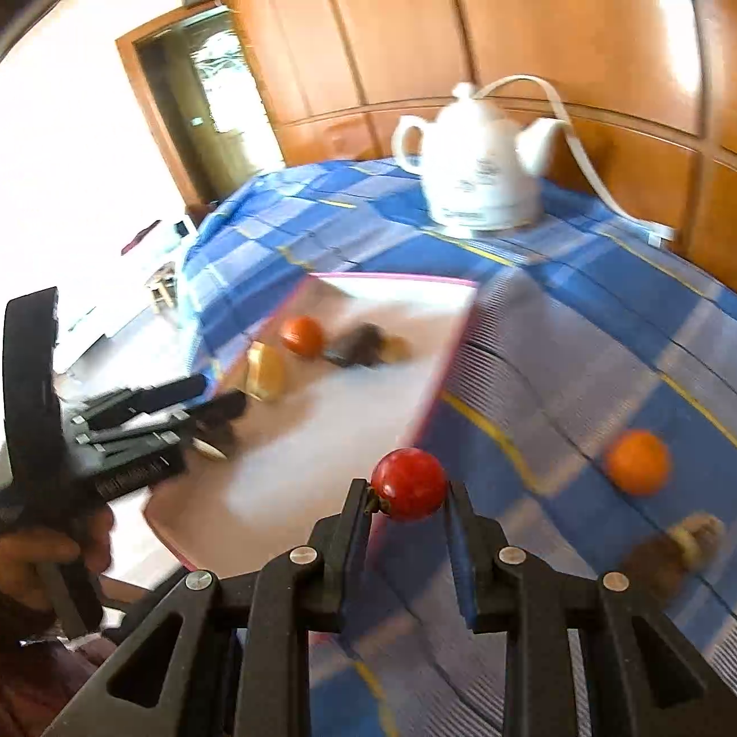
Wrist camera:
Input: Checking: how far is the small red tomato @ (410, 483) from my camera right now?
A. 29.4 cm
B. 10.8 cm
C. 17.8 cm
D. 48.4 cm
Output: B.
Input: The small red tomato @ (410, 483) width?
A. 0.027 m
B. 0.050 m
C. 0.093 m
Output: A.
